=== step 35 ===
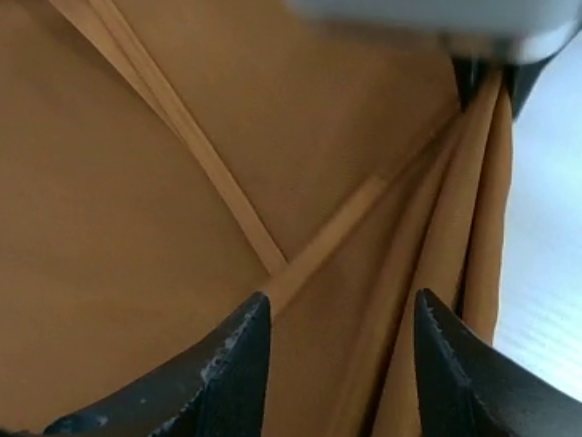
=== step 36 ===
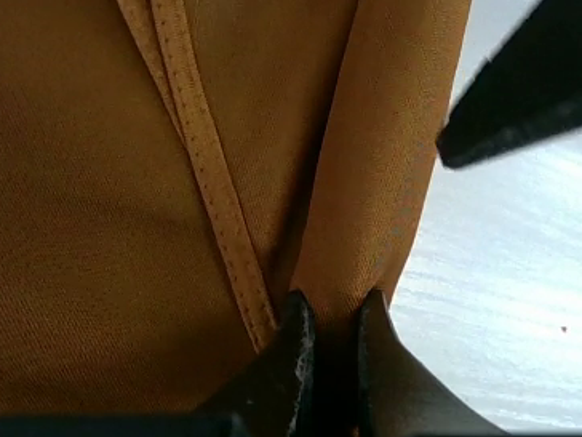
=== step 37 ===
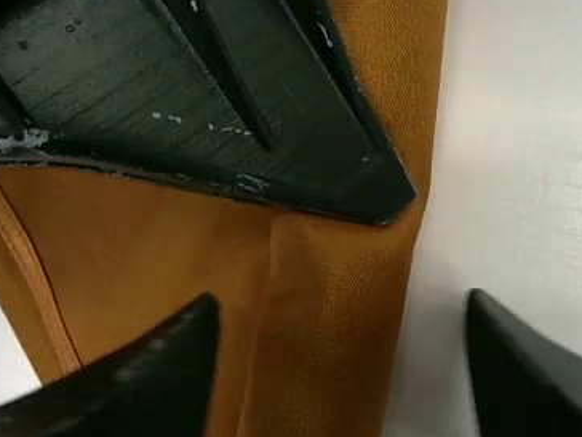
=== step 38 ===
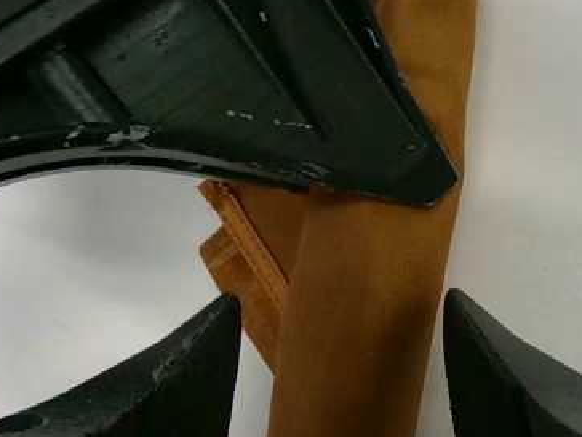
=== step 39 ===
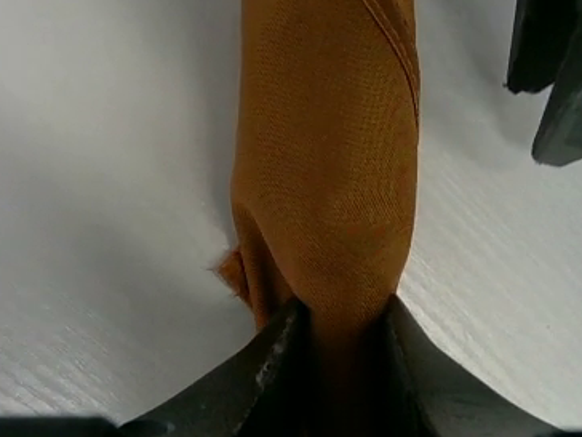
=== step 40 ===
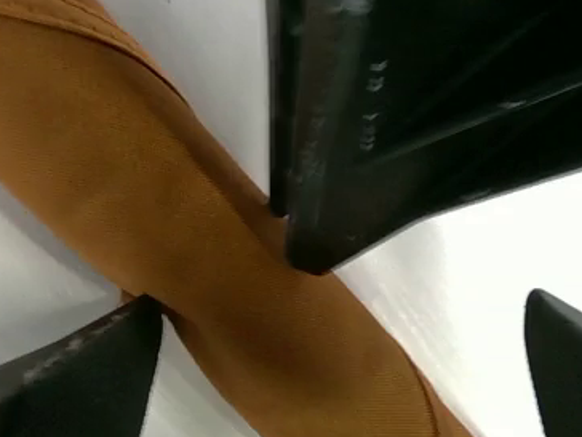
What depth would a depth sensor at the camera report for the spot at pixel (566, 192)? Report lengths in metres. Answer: 0.222m
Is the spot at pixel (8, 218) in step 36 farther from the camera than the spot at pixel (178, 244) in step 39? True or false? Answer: false
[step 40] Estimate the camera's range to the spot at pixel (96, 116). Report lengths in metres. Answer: 0.129m
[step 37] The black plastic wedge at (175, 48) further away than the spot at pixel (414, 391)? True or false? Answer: false
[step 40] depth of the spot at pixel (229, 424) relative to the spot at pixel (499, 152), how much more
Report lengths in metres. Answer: 0.049m
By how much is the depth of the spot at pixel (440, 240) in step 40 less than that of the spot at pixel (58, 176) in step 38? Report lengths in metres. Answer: 0.063m
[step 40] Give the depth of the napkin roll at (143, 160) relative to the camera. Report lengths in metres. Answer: 0.132m
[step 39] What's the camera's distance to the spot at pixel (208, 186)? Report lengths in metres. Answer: 0.153m
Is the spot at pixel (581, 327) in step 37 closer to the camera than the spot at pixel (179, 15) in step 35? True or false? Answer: true
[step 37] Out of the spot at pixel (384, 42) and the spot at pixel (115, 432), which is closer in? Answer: the spot at pixel (115, 432)
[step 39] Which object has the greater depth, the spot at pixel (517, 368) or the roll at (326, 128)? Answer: the spot at pixel (517, 368)
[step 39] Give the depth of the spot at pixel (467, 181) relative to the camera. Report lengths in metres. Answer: 0.168m
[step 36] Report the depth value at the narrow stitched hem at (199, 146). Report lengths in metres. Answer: 0.144m
